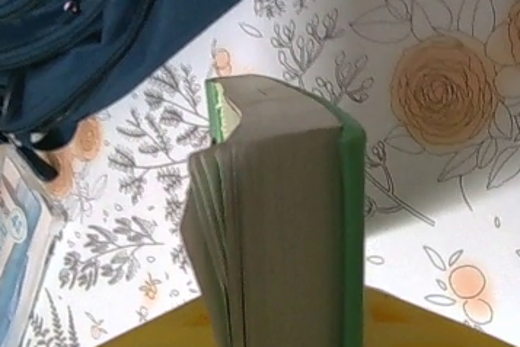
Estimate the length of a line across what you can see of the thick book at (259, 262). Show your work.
True size ≈ 1.8 cm
Endpoints: (190, 262), (361, 264)
Size in pixels = √((361 - 190)² + (264 - 262)²) = 171 px
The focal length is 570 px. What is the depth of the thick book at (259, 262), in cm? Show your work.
Distance = focal length × true size / size in pixels = 570 × 1.8 / 171 = 6.0 cm
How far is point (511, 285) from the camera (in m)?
0.18
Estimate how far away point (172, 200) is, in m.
0.29
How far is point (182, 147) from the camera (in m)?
0.28
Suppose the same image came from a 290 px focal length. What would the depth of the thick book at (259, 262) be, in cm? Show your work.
Distance = focal length × true size / size in pixels = 290 × 1.8 / 171 = 3.1 cm
